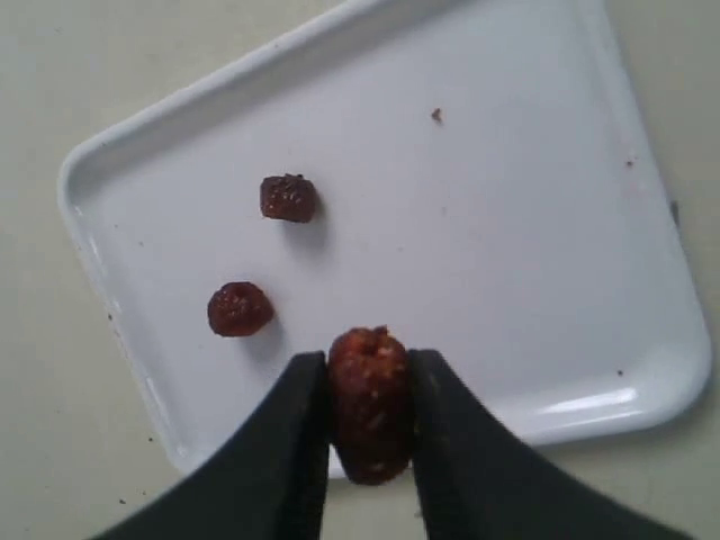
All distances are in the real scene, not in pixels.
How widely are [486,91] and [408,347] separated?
11.4cm

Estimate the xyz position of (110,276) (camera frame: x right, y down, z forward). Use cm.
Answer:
(-13.0, 1.7, 29.3)

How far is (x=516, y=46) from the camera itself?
0.208 m

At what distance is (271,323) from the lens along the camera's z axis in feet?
0.886

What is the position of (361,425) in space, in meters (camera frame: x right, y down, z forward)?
(0.001, 0.034, 0.105)

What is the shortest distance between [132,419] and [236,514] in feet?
0.924

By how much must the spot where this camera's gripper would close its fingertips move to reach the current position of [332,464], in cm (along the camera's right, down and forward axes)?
(-1.4, 7.5, 15.1)

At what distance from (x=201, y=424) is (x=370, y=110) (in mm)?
187

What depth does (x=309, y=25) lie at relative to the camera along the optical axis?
22.8 cm

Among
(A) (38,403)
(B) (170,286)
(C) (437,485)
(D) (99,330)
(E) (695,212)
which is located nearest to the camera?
(C) (437,485)

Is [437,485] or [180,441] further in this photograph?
[180,441]

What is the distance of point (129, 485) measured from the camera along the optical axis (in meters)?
0.325

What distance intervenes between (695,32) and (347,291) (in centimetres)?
16.5

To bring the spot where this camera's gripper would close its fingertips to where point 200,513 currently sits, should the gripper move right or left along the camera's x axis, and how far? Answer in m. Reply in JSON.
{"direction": "left", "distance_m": 0.020}

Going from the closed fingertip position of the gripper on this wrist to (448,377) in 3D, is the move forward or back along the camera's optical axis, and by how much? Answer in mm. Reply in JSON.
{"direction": "back", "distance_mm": 19}

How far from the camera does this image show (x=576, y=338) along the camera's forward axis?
0.738 feet

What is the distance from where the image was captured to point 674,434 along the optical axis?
0.221 m

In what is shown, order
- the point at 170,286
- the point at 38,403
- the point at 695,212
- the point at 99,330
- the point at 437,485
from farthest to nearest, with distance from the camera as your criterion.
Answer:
the point at 38,403 → the point at 99,330 → the point at 170,286 → the point at 695,212 → the point at 437,485

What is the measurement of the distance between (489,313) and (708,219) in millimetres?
86

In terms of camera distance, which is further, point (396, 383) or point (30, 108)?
point (30, 108)

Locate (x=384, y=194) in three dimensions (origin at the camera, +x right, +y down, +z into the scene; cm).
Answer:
(1.1, -2.2, 23.7)

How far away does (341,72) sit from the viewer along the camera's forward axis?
23.1cm

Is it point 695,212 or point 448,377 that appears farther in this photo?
point 695,212

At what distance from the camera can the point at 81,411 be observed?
1.063 feet

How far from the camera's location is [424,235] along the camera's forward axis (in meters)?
0.235

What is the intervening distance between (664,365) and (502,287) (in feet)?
0.217

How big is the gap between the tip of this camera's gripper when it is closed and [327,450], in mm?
15
